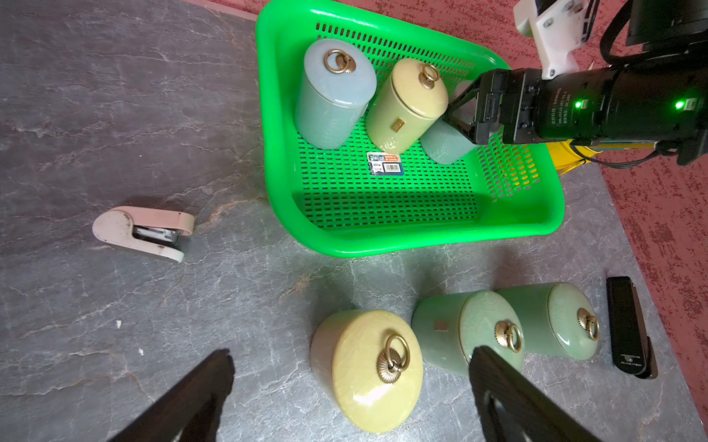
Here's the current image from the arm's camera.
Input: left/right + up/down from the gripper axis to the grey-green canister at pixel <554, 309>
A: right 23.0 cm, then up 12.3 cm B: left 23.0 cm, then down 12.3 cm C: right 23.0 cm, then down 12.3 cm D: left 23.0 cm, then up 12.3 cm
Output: C
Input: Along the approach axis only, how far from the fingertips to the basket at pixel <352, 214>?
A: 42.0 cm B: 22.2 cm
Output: B
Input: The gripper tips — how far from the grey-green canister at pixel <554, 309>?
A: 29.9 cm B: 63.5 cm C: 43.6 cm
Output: A
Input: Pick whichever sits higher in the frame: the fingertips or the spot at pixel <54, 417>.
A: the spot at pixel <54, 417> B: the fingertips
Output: B
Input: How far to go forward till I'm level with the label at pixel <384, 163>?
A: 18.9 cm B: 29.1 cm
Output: B
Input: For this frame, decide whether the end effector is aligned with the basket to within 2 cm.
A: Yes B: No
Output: B
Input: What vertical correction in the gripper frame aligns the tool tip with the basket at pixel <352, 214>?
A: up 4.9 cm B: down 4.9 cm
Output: B
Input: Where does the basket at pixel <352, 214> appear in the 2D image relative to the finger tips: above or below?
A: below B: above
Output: B
